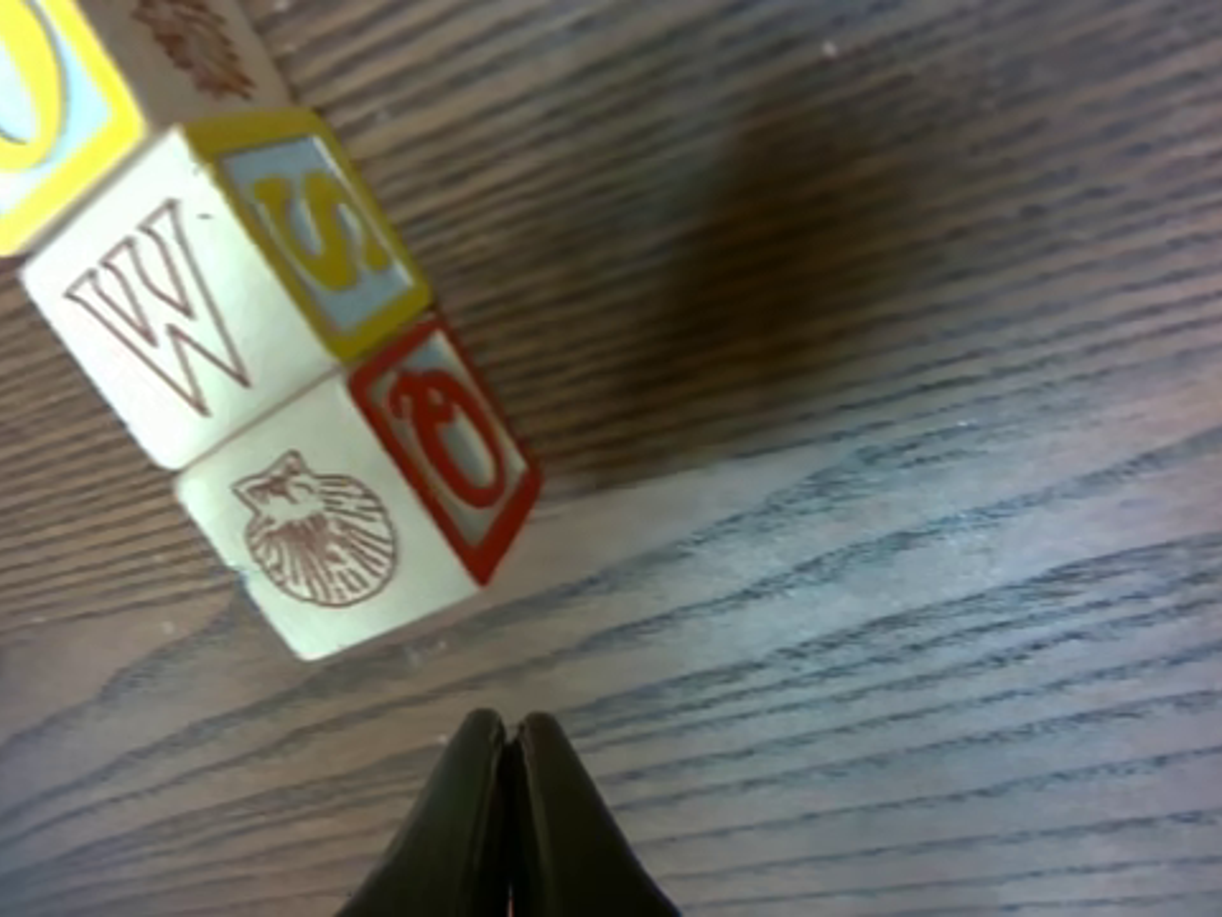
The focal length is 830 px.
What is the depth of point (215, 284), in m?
0.090
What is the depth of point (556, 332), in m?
0.113
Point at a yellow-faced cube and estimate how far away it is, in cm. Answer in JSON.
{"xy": [24, 90], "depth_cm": 8.7}
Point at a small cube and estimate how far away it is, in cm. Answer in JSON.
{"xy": [357, 505], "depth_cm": 9.8}
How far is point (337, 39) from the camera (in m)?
0.105
